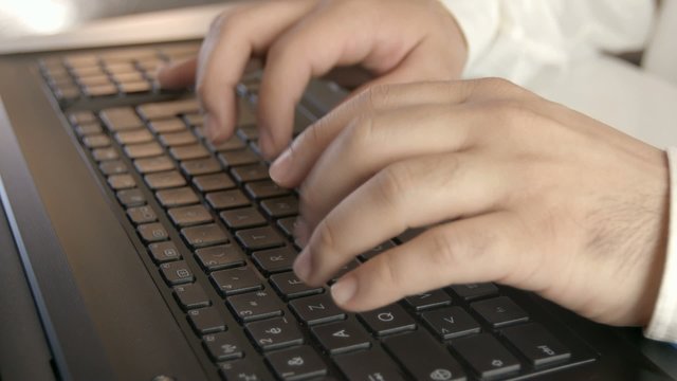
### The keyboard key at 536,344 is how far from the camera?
0.366 m.

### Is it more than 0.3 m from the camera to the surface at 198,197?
Yes.

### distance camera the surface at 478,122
0.384 m.

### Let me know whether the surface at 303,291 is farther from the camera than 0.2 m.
Yes.

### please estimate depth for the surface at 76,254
0.407 m.

